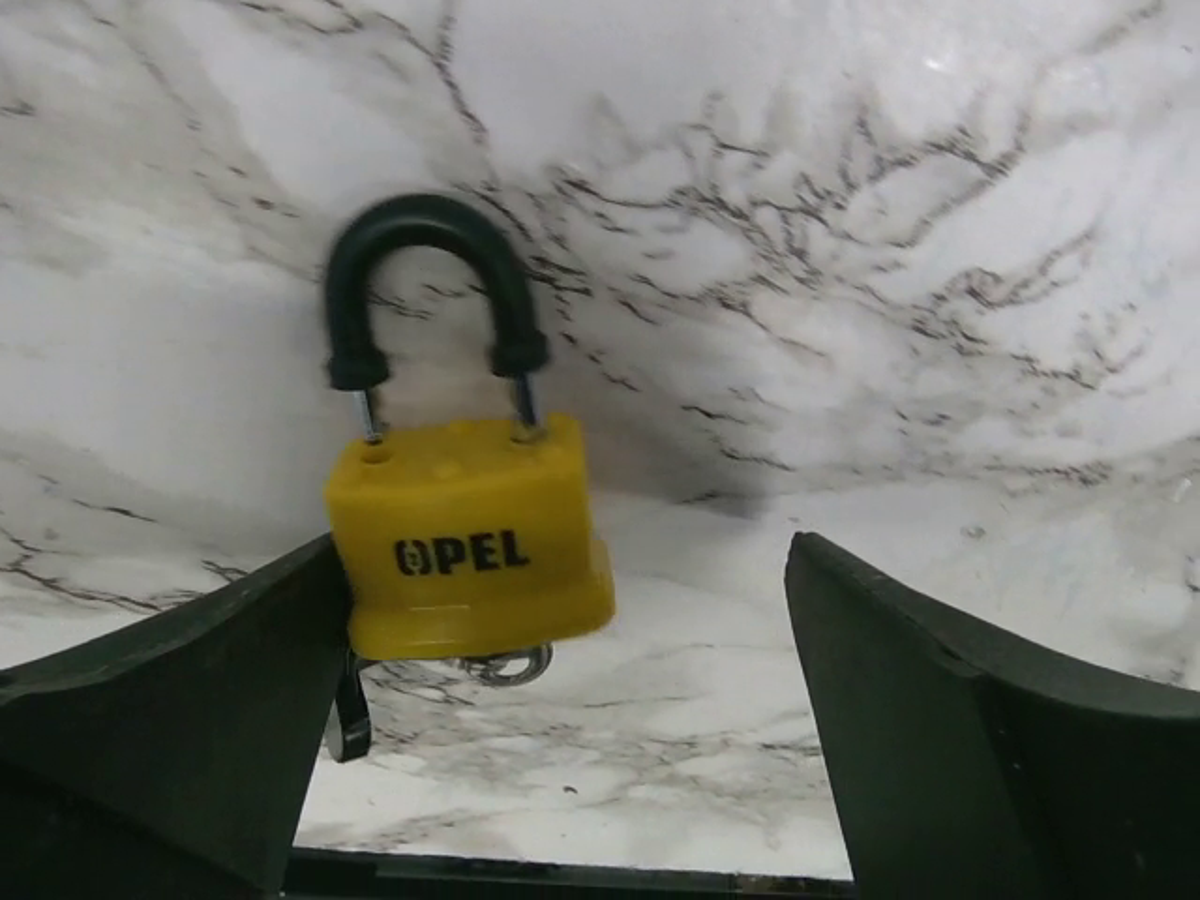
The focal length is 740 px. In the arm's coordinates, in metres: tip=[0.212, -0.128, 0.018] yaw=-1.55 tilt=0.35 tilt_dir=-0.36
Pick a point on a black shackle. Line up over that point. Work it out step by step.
Black shackle: pixel (415, 220)
Going straight down, the gripper lands at: (573, 551)
Error right in the image: about -0.023 m
Error up in the image: about 0.065 m
Image right, in the arm's axes = (cos(yaw), sin(yaw)) = (cos(-1.55), sin(-1.55)) = (0.021, -1.000)
Image up, in the arm's axes = (-sin(yaw), cos(yaw)) = (1.000, 0.021)
Move = error right * image right + error up * image up = -0.023 * (0.021, -1.000) + 0.065 * (1.000, 0.021) = (0.065, 0.024) m
Goal = tip + move = (0.212, -0.128) + (0.065, 0.024) = (0.277, -0.104) m
Length of the move = sqrt(0.065^2 + 0.024^2) = 0.069 m
Lined up before moving (within 0.02 m)? 0.069 >= 0.02, so no
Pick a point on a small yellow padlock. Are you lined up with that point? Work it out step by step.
Small yellow padlock: pixel (460, 520)
Going straight down, the gripper lands at: (573, 551)
Error right in the image: about -0.020 m
Error up in the image: about 0.022 m
Image right, in the arm's axes = (cos(yaw), sin(yaw)) = (cos(-1.55), sin(-1.55)) = (0.021, -1.000)
Image up, in the arm's axes = (-sin(yaw), cos(yaw)) = (1.000, 0.021)
Move = error right * image right + error up * image up = -0.020 * (0.021, -1.000) + 0.022 * (1.000, 0.021) = (0.022, 0.020) m
Goal = tip + move = (0.212, -0.128) + (0.022, 0.020) = (0.234, -0.108) m
Length of the move = sqrt(0.022^2 + 0.020^2) = 0.030 m
Lined up (within 0.02 m)? 0.030 >= 0.02, so no
